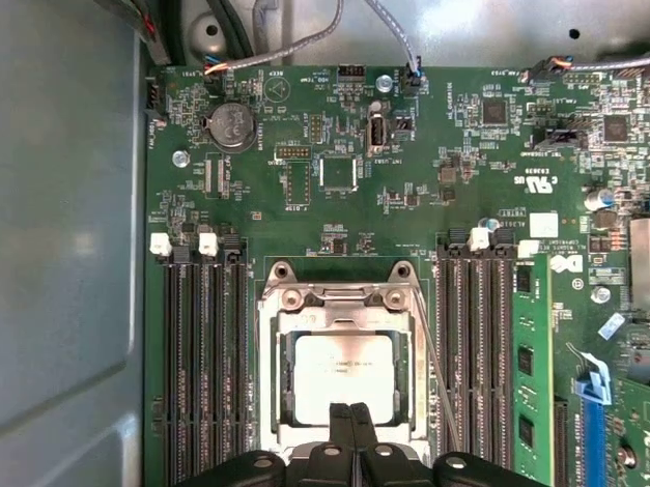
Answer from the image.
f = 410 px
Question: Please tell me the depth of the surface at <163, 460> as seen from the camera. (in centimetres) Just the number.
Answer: 18.1

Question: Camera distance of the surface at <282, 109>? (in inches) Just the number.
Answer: 7.5

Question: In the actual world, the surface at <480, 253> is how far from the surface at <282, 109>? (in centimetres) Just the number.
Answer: 11.0

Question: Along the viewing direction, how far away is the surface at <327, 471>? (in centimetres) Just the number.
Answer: 9.5

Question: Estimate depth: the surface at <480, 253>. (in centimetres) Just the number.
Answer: 17.4

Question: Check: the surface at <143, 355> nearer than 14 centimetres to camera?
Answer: no

